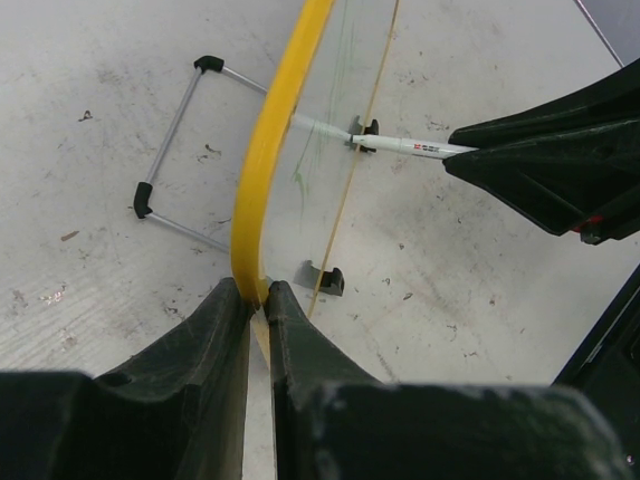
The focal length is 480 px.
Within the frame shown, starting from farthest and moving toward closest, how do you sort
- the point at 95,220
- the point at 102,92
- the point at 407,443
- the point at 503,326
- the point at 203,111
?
1. the point at 503,326
2. the point at 203,111
3. the point at 102,92
4. the point at 95,220
5. the point at 407,443

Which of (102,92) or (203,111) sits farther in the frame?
(203,111)

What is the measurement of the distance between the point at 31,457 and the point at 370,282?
393 mm

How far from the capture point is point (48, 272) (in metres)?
0.303

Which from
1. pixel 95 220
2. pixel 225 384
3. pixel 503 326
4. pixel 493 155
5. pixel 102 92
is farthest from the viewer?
pixel 503 326

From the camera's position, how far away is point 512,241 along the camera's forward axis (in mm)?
507

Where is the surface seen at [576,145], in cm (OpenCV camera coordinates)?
(13.3, -4.9, 26.3)

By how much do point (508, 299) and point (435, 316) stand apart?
93 millimetres

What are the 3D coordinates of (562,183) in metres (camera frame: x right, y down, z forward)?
(0.135, -0.032, 0.283)

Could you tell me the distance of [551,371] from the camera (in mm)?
486

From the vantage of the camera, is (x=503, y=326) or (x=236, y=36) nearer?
(x=236, y=36)

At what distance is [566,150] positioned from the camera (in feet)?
0.868

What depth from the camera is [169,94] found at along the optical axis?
376 mm

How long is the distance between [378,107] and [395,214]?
0.356 ft

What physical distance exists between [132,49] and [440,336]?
354mm

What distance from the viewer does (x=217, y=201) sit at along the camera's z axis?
37.2cm

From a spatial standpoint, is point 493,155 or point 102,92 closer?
point 493,155

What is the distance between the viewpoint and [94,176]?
33.3 centimetres

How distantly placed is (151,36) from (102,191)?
0.468ft

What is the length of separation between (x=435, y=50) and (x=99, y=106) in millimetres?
357

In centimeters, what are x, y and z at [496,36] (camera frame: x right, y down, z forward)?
(20.7, -24.1, 58.6)

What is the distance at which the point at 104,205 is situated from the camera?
33.1cm

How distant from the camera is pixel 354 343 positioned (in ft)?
1.296
